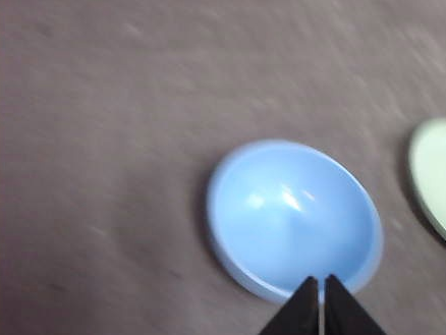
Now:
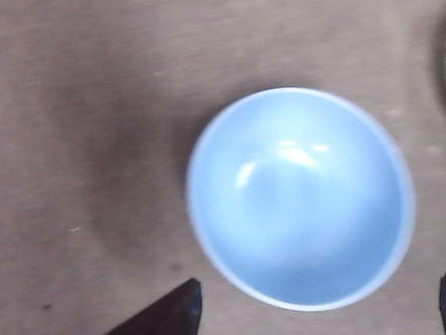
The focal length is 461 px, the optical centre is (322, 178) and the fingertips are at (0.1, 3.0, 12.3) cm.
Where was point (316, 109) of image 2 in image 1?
[312, 164]
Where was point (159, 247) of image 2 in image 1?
[166, 259]
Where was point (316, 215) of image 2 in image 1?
[298, 248]
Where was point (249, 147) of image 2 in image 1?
[258, 187]
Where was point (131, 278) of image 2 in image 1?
[139, 277]
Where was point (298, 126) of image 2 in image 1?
[296, 177]
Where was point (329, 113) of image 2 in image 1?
[321, 169]
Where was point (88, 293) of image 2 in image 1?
[99, 284]
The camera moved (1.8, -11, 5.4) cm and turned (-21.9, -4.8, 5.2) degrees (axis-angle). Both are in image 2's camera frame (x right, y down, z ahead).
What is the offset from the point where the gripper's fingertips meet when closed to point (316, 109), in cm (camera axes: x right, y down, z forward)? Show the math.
Same point in image 1: (312, 164)
Lens distortion: small
With the camera's turn undone = (312, 164) rotated by (21.9, 4.8, -5.2) degrees = (342, -25)
Parallax in y = -25 - 109 = -134 px
Pixels from centre = -25 - 178 = -203 px
Depth = (focal length * move down - pixels from centre * move ahead) / parallax = (461 * (-11) - (-203) * 5.4) / (-134) = (-5071 - (-1096.2)) / (-134) = -3974.8 / (-134) = 29.7 cm
Right of the camera = (x - centre x) * depth / focal length = (316 - 322) * 29.7 / 461 = -0.4 cm
Down from the camera = (y - centre y) * depth / focal length = (109 - 178) * 29.7 / 461 = -4.4 cm
Offset = (right, down, depth) - fingertips = (-0.4, -4.4, 29.7) - (0.1, 3.0, 12.3) = (-0.5, -7.4, 17.4) cm
Between the fingers? no
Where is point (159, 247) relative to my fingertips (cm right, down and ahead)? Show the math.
Same point in image 1: (166, 259)
Lens distortion: small
With the camera's turn undone = (166, 259) rotated by (21.9, 4.8, -5.2) degrees = (208, 93)
Parallax in y = 93 - 247 = -154 px
Pixels from centre = 93 - 178 = -85 px
Depth = (focal length * move down - pixels from centre * move ahead) / parallax = (461 * (-11) - (-85) * 5.4) / (-154) = (-5071 - (-459)) / (-154) = -4612 / (-154) = 29.9 cm
Right of the camera = (x - centre x) * depth / focal length = (159 - 322) * 29.9 / 461 = -10.6 cm
Down from the camera = (y - centre y) * depth / focal length = (247 - 178) * 29.9 / 461 = 4.5 cm
Offset = (right, down, depth) - fingertips = (-10.6, 4.5, 29.9) - (0.1, 3.0, 12.3) = (-10.7, 1.5, 17.6) cm
Between the fingers? no
